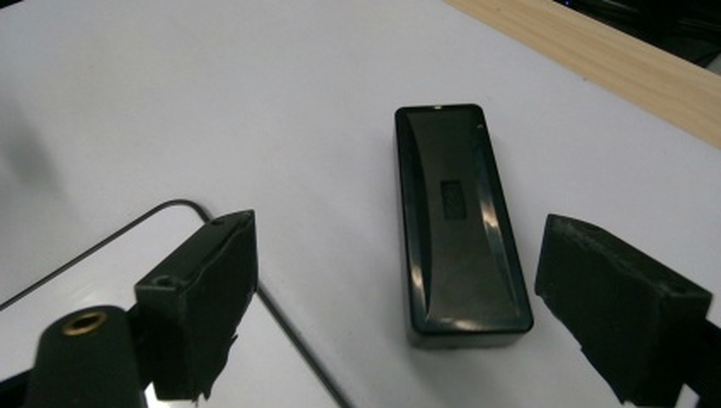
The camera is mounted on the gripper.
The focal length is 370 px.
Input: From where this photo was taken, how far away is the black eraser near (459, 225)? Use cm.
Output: Depth: 16.8 cm.
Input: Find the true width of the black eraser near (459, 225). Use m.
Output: It measures about 0.048 m.
